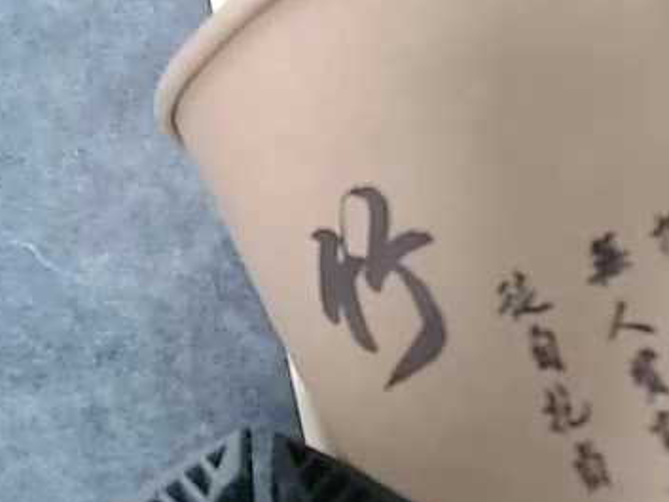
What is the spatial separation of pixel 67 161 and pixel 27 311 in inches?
1.20

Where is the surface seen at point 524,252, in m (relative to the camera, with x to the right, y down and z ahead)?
(0.020, 0.000, 0.092)

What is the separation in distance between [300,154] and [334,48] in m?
0.012

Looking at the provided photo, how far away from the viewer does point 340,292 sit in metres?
0.099

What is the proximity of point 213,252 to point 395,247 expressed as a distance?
73 mm

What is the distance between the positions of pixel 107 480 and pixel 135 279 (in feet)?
0.122

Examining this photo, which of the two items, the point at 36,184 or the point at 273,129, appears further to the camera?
the point at 36,184

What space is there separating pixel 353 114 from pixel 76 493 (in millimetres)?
91

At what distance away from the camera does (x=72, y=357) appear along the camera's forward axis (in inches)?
6.08

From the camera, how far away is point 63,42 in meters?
0.175

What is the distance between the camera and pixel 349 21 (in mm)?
92

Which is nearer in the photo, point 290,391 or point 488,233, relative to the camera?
point 488,233

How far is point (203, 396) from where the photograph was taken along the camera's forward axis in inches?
6.02

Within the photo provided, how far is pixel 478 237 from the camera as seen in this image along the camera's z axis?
0.303 feet

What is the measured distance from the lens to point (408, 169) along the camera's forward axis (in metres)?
0.093

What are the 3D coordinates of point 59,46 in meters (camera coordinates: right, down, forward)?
(-0.055, -0.041, 0.175)

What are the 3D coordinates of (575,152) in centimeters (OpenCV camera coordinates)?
(2.5, -1.0, 9.2)

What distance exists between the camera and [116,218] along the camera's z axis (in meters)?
0.163

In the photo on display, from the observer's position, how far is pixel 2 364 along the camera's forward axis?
0.153 meters

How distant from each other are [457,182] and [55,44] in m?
0.113

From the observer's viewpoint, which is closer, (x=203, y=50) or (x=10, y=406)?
(x=203, y=50)
